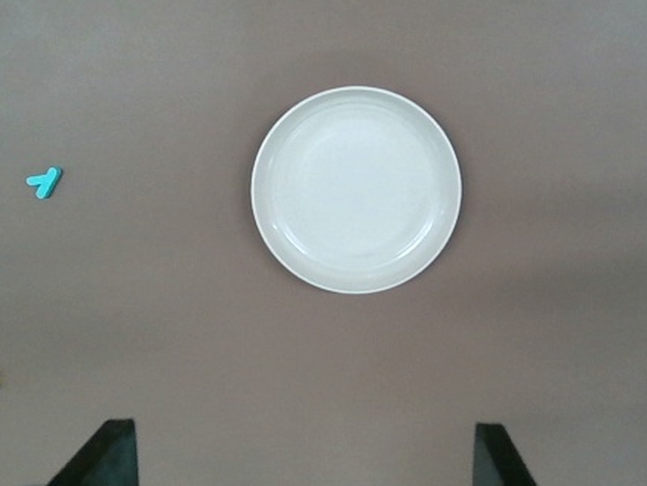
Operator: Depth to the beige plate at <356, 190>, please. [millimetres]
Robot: From the viewpoint of this photo, the beige plate at <356, 190> is 559 mm away.
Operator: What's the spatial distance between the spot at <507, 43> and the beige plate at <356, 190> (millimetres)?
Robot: distance from the spot at <507, 43> to the beige plate at <356, 190> is roughly 197 mm
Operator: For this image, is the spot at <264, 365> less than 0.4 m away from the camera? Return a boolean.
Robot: False
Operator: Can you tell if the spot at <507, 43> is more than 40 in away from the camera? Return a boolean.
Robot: False
